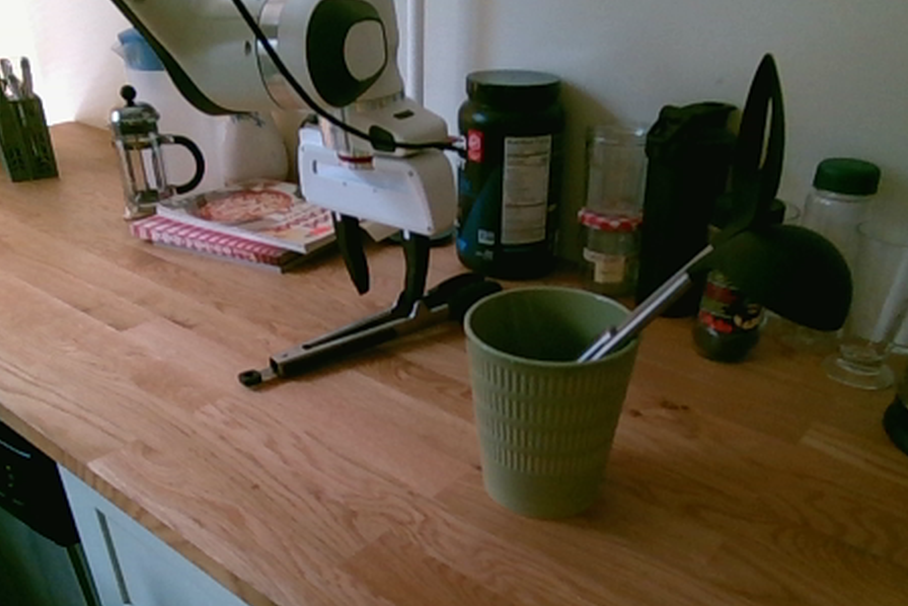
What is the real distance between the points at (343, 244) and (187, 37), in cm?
27.8
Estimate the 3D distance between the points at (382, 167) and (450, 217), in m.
0.081
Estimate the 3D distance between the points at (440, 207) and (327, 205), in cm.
16.0
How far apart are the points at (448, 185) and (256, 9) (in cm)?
22.3
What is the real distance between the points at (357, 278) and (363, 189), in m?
0.122
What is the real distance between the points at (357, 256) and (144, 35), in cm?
31.5
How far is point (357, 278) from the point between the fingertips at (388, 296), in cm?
4.3
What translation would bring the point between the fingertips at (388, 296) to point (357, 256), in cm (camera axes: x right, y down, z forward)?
-3.4, -4.5, 0.1
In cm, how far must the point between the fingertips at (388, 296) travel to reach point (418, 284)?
5.9
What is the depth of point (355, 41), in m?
0.643
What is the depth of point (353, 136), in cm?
74.2
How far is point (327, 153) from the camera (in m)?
0.811
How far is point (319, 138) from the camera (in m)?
0.820
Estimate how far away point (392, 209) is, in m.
0.784
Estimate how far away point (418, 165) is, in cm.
73.2
